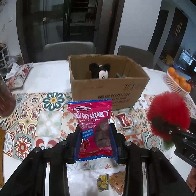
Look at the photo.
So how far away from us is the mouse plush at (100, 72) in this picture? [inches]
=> About 12.4 in.
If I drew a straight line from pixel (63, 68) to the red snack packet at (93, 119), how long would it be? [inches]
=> About 18.6 in.
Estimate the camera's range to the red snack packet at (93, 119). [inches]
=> About 4.2 in.
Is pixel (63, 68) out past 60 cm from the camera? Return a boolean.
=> False
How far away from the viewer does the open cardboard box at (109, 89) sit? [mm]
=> About 239 mm.
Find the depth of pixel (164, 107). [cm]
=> About 10.0 cm.
